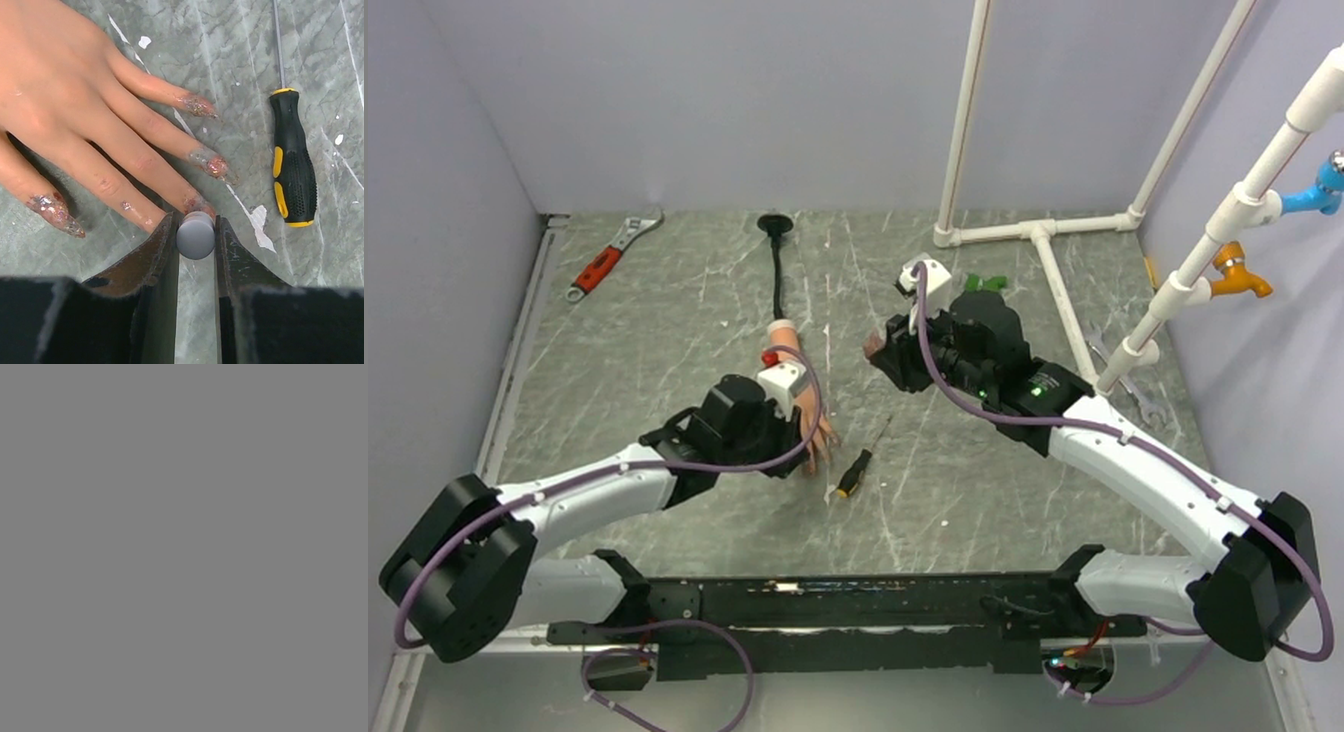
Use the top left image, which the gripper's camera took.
Q1. Who's closer to the camera, the point at (19, 146) or the small grey cap at (196, 237)? Tell me briefly.
A1. It looks like the small grey cap at (196, 237) is nearer.

Q2. Report the depth value at the point at (0, 164). Tell me briefly.
A2. Roughly 0.160 m.

Q3. Estimate the camera's range to the point at (269, 216). Tell me briefly.
A3. About 0.210 m.

Q4. Work out how far the point at (209, 183) is from the camera's viewpoint. Tell me briefly.
A4. Around 0.201 m.

Q5. Based on this photo, what's the distance between the small grey cap at (196, 237) and the point at (209, 183)? Tell me briefly.
A5. I'd say 0.079 m.

Q6. What distance separates the point at (177, 17) from the camera? Tell me briefly.
A6. Roughly 0.194 m from the viewpoint.

Q7. What's the distance from my viewpoint to the point at (56, 141)? Tell me briefly.
A7. The point at (56, 141) sits about 0.157 m away.

Q8. If I'm looking through this camera, how far away is the point at (204, 89)? Tell me briefly.
A8. That's 0.199 m.

